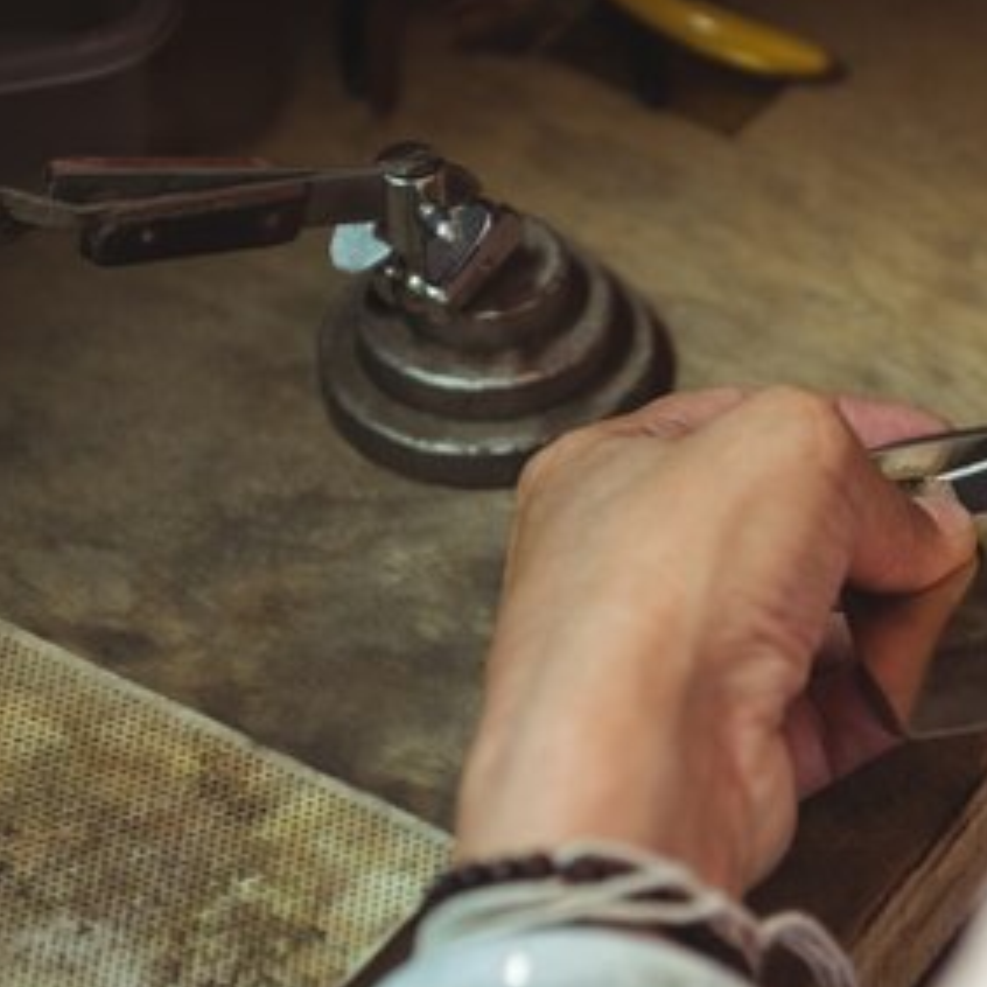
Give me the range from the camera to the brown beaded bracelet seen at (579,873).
622 millimeters

